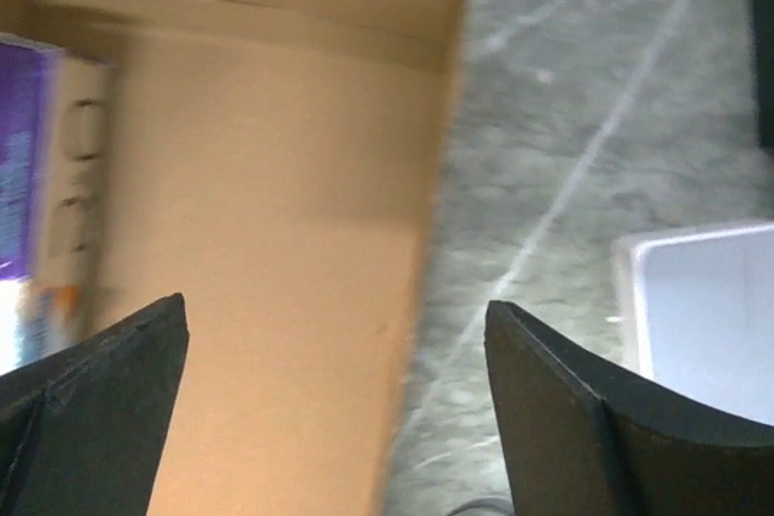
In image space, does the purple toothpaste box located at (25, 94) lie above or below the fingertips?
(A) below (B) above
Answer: B
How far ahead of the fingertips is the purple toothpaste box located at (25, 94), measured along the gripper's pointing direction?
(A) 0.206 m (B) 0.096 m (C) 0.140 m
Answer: B
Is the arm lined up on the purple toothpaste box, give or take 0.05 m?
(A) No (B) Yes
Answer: A
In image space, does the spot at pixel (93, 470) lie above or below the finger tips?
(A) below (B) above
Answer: A
